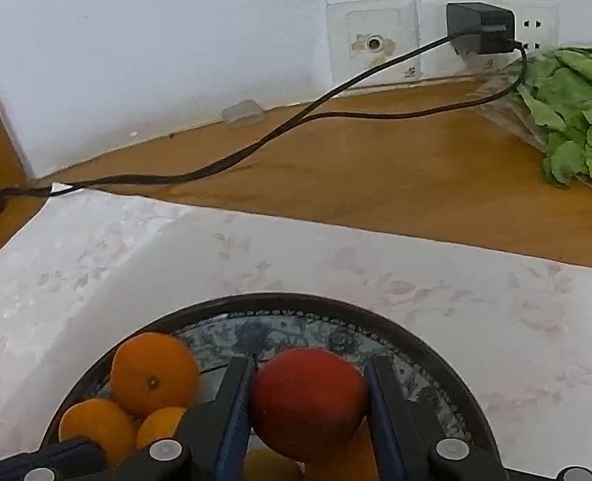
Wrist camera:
**Question:** Tell me how far into the scene the surface at (157, 427) sits, measured from the camera. [centimetres] Just the number.
**Answer:** 13.0

**Question:** Tell me how far into the scene the surface at (158, 433) sits, measured from the camera. [centimetres] Just the number.
**Answer:** 12.8

**Question:** Tell me how far into the scene the surface at (198, 473) sits, measured from the camera. [centimetres] Just the number.
**Answer:** 7.3

**Question:** Tell me how far into the scene the surface at (85, 406) sits, measured from the camera. [centimetres] Just the number.
**Answer:** 13.7

**Question:** Tell me how far into the scene the surface at (56, 86) sits, measured from the camera. [centimetres] Just the number.
**Answer:** 35.1

**Question:** Tell me how far into the scene the surface at (257, 101) sits, measured from the camera. [centimetres] Just the number.
**Answer:** 40.4

